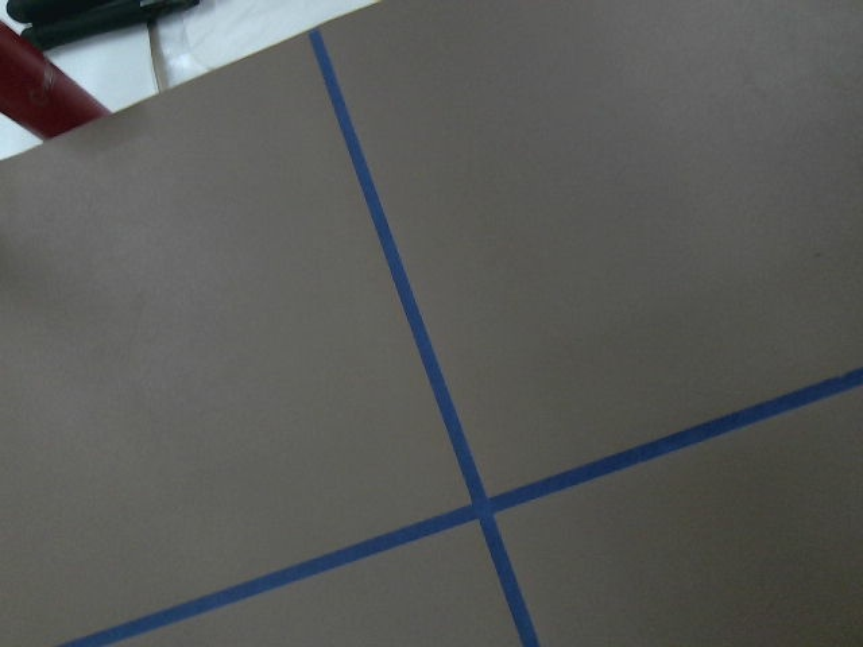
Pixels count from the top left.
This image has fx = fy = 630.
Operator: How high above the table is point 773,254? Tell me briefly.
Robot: It's 0 cm up.
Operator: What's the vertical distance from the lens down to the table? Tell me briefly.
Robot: It's 42 cm up.
